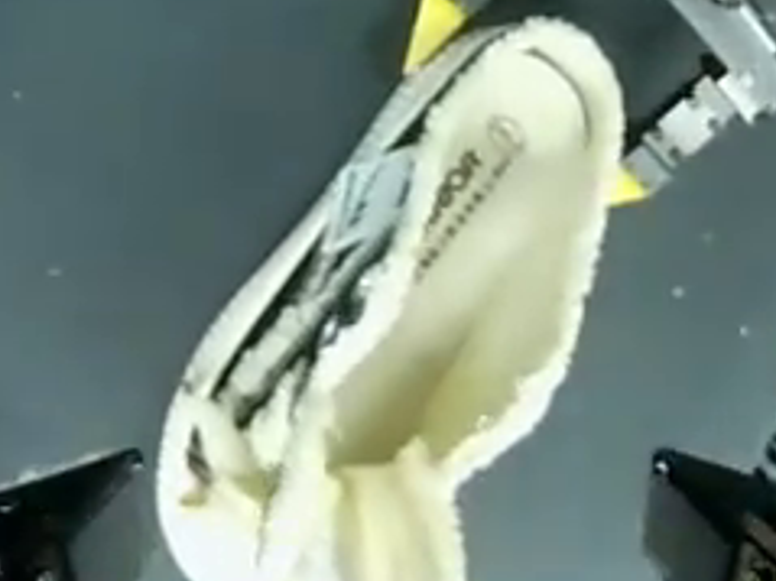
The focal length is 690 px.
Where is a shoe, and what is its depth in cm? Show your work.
Position in the image: (495, 128)
Edge pixels: (257, 272), (549, 398)
Size in pixels = √((549 − 257)² + (398 − 272)²) = 318 px
True size ≈ 10.8 cm
Distance from the camera = focal length × true size / size in pixels = 690 × 10.8 / 318 = 23.4 cm
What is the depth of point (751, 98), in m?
0.240
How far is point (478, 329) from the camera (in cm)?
24.7
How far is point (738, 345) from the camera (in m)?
0.334
